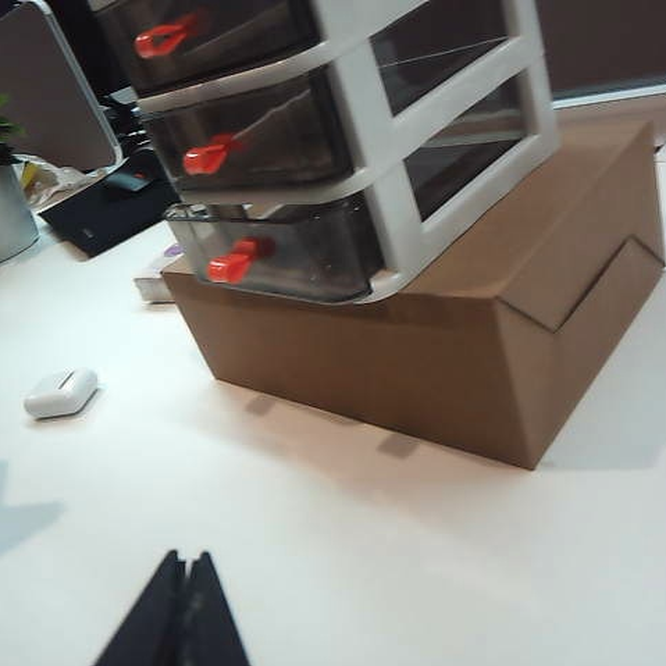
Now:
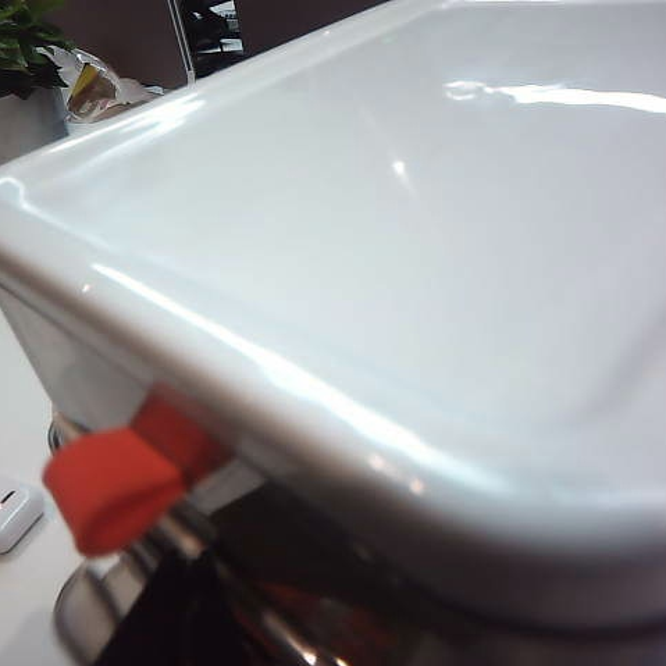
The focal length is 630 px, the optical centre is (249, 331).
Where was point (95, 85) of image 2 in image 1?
[36, 181]
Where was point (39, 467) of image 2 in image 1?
[85, 372]
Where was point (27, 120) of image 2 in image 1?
out of view
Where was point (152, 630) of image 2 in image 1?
on the gripper
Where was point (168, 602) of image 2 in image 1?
on the gripper
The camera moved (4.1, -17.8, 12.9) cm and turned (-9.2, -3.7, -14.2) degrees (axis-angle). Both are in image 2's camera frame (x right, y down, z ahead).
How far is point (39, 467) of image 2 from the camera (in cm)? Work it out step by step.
Same point in image 1: (85, 372)
Lens distortion: small
Without the rotation = (85, 372) rotated by (9.2, 3.7, 14.2) degrees = (134, 235)
Parallax in y = 235 - 467 = -232 px
Pixels from centre = 235 - 331 = -96 px
Depth = (focal length · move down - pixels from centre · move ahead) / parallax = (630 · (-17.8) - (-96) · 12.9) / (-232) = (-11214 - (-1238.4)) / (-232) = -9975.6 / (-232) = 43.0 cm
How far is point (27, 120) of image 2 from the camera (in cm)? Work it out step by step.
Same point in image 1: out of view, so can't triangulate
Depth by eye ≈ 84.4 cm
